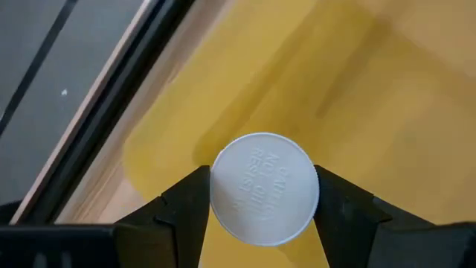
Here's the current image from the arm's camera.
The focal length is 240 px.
What's the actual width across the white cap? Use a full sentence. -> The white cap has a width of 4.3 centimeters.
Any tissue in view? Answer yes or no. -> No
